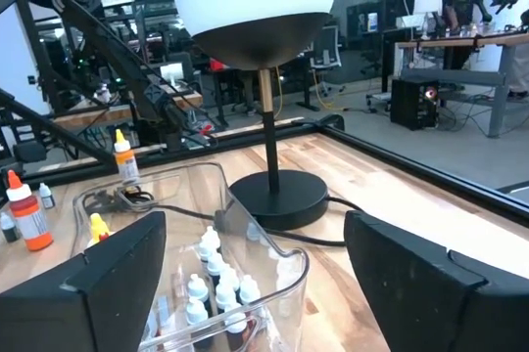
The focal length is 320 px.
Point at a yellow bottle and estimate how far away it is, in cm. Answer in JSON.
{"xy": [123, 154], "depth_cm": 59.5}
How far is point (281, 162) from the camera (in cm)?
64.8
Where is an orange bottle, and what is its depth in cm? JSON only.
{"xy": [30, 219], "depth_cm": 44.6}
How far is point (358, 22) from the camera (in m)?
3.94
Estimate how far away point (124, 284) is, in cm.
7.4
